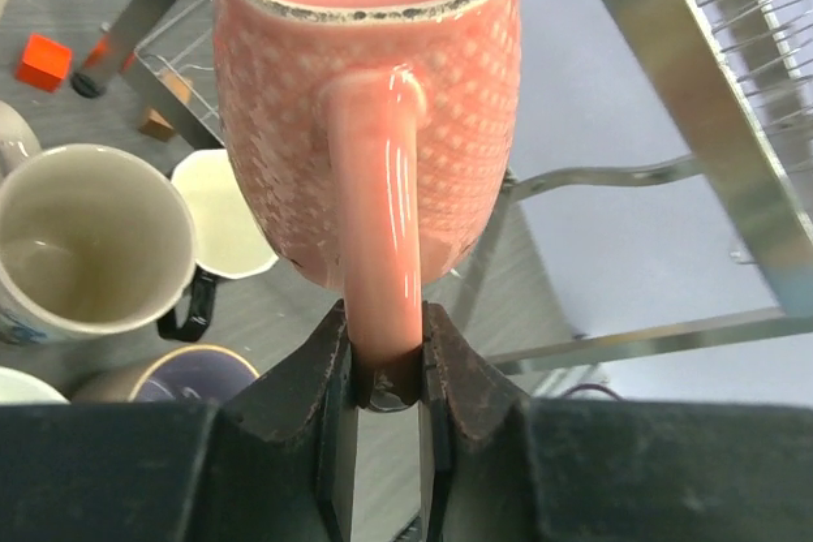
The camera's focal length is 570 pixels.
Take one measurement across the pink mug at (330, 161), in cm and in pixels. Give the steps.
Physical size ≈ 6.1 cm
Edge pixels: (231, 161), (506, 161)
Apparent size = 506 - 231 = 275 px
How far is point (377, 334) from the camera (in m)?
0.11
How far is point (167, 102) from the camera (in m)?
0.39
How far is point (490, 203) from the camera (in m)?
0.14
